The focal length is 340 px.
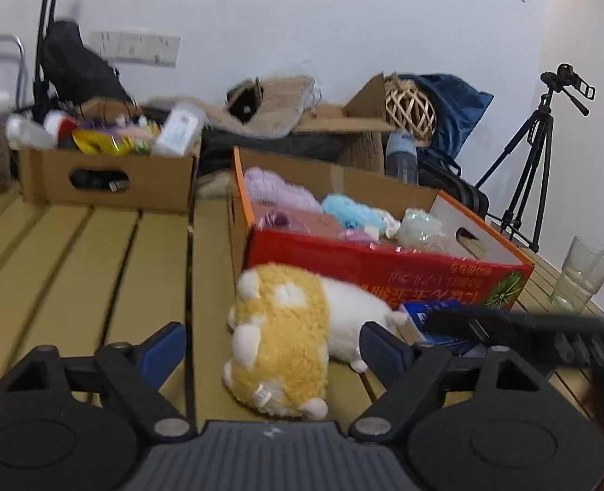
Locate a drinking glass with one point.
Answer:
[582,274]

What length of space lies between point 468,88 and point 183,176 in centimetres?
90.8

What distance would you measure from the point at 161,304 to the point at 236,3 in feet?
2.860

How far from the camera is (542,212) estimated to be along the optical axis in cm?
89.7

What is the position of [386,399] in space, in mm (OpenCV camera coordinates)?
(20, 35, 72)

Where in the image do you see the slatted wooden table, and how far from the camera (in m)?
(70, 283), 0.228 m

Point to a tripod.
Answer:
[540,154]

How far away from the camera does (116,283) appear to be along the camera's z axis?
250mm

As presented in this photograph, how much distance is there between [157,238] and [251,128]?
0.911ft

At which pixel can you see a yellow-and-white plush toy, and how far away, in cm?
(282, 339), 17.5 cm

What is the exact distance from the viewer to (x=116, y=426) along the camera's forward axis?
2.10 inches

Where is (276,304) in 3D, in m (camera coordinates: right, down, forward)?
(-0.015, 0.034, 0.195)

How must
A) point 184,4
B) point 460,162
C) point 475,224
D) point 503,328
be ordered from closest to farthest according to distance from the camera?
point 503,328, point 475,224, point 184,4, point 460,162

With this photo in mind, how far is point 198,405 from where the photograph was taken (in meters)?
0.177

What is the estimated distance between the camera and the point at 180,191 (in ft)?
1.202

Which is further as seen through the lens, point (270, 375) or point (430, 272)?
point (430, 272)

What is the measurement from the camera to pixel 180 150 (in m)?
0.350

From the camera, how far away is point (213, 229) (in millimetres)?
370

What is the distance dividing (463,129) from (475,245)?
62.1 centimetres

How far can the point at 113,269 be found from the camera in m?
0.260

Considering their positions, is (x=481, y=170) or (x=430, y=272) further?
(x=481, y=170)

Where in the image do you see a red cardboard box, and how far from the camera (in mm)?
(374,258), 264 mm
